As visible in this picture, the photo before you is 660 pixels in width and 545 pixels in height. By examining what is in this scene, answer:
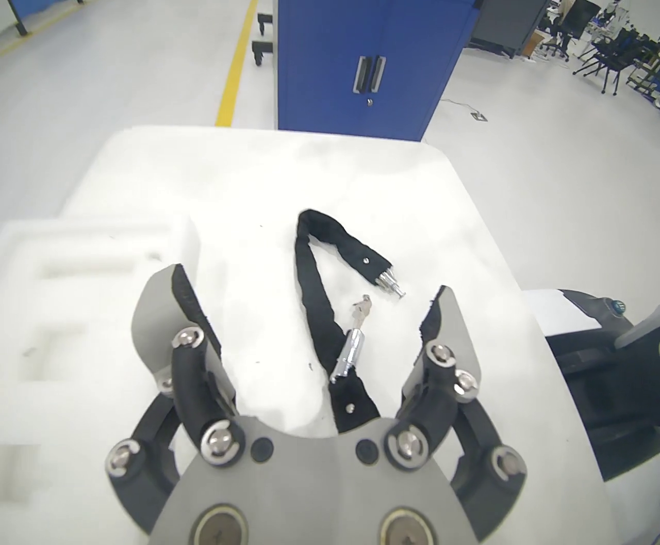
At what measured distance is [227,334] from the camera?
0.246m

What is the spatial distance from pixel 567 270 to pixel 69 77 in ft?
11.720

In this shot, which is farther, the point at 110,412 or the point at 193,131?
the point at 193,131

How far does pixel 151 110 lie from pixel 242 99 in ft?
1.914

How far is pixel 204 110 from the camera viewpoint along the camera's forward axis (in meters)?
1.539

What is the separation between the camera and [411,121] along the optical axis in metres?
0.973

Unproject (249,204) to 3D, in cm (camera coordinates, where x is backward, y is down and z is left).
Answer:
(-34.3, -10.1, 9.3)

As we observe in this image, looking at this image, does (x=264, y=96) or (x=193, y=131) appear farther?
(x=264, y=96)

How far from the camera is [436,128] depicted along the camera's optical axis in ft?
5.965

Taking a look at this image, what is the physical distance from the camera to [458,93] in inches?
87.36

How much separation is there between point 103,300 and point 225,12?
400.8 cm

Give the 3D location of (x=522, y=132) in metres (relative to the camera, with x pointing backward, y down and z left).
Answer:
(-1.971, -1.224, -1.753)

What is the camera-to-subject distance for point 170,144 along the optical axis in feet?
1.295

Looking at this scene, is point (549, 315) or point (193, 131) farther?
point (549, 315)

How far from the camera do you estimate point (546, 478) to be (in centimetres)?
20.2

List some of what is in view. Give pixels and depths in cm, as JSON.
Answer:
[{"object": "metal pin", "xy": [389, 281], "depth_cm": 29.0}, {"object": "chrome cylinder", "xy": [347, 356], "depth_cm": 21.5}, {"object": "key", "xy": [361, 312], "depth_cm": 26.7}]

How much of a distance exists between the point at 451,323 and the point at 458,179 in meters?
0.437

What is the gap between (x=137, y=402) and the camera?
6.80 inches
